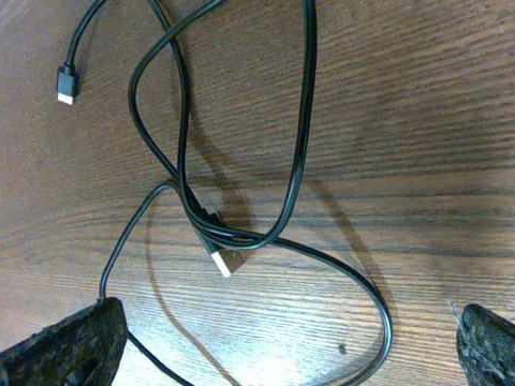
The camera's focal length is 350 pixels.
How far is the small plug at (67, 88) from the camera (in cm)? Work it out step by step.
True span ≈ 2.4 cm
Edge pixels: (67, 64), (67, 103)
Span in the image = 103 - 64 = 39 px
Distance from the camera = focal length × true span / span in the image = 350 × 2.4 / 39 = 21.5 cm
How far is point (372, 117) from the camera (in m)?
0.120
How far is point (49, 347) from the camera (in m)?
0.066
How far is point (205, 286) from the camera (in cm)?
18.6
